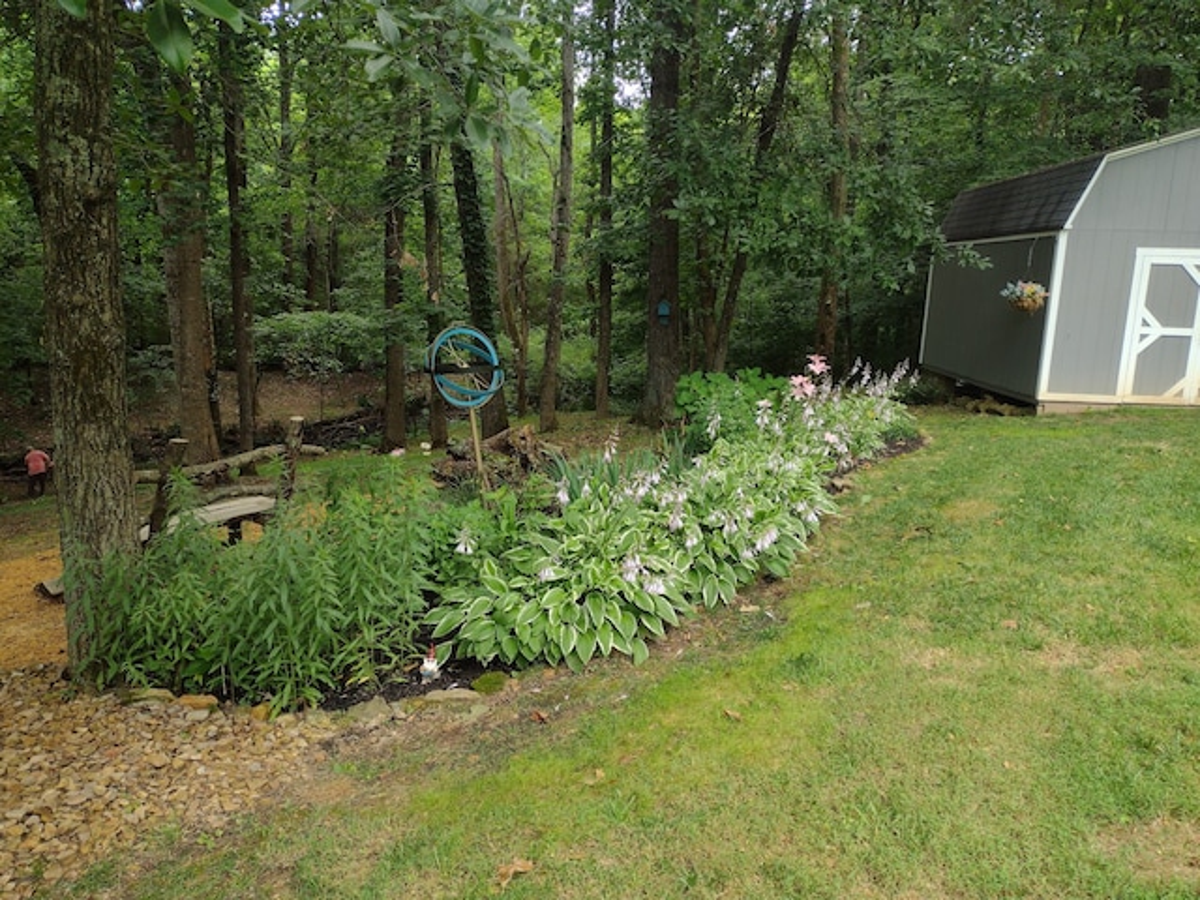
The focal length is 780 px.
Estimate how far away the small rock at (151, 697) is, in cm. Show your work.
Opposite edges: (125, 696), (176, 698)
True span: about 22.7 cm
Apparent span = sqrt((176 - 125)^2 + (698 - 696)^2) = 51 px
Depth = focal length * true span / apparent span = 780 * 22.7 / 51 = 347.2 cm
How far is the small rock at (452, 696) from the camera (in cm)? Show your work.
Opposite edges: (423, 697), (482, 697)
True span: about 27.6 cm
Apparent span = 482 - 423 = 59 px
Depth = focal length * true span / apparent span = 780 * 27.6 / 59 = 364.9 cm
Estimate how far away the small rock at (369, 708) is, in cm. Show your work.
Opposite edges: (350, 719), (388, 703)
True span: about 18.6 cm
Apparent span = sqrt((388 - 350)^2 + (719 - 703)^2) = 41 px
Depth = focal length * true span / apparent span = 780 * 18.6 / 41 = 353.9 cm
